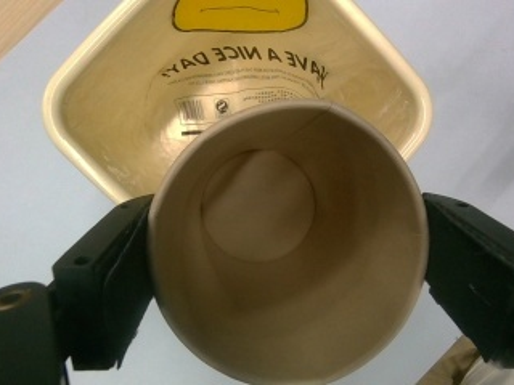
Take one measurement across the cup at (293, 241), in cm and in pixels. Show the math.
Physical size ≈ 6.4 cm
Edges: (148, 241), (426, 241)
Apparent size = 426 − 148 = 278 px
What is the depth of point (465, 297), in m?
0.075
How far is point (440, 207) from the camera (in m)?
0.083
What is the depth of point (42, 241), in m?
0.307
